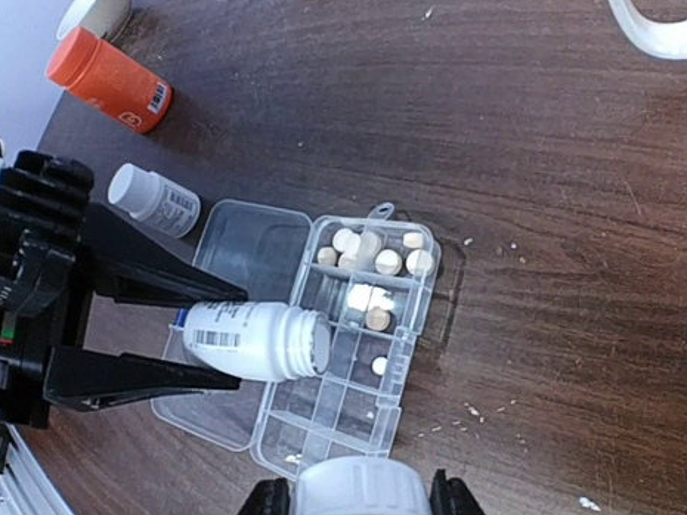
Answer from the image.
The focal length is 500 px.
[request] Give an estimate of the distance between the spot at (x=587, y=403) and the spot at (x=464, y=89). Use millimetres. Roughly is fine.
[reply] approximately 166 mm
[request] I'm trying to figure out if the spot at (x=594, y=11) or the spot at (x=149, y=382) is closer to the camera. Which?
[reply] the spot at (x=149, y=382)
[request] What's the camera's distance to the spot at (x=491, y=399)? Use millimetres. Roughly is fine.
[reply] approximately 195 mm
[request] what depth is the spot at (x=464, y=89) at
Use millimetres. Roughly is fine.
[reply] approximately 247 mm
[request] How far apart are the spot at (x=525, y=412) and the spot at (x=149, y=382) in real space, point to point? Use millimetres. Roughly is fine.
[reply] approximately 146 mm
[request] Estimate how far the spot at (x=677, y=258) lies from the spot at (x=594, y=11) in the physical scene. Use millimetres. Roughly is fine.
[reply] approximately 138 mm
